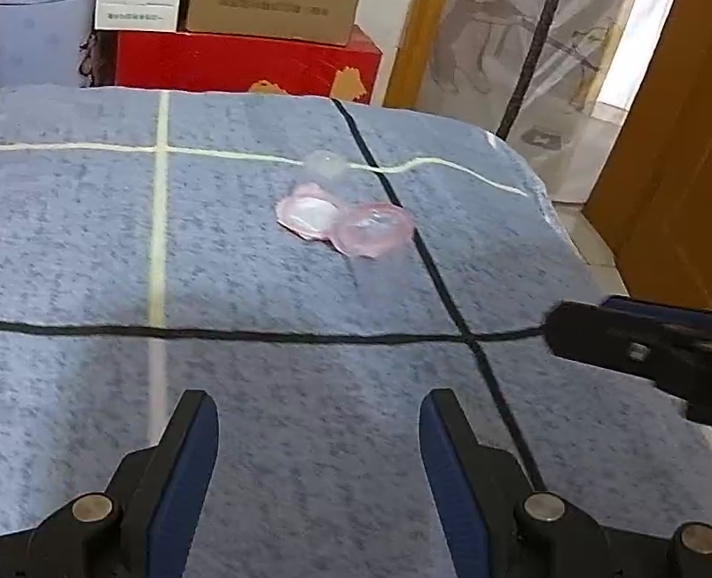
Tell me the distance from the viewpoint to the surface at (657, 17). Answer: Maybe 1238 millimetres.
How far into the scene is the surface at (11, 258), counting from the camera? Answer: Depth: 242 millimetres.
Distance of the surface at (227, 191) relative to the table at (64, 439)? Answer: ~193 millimetres
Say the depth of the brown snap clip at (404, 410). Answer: I don't see a brown snap clip.
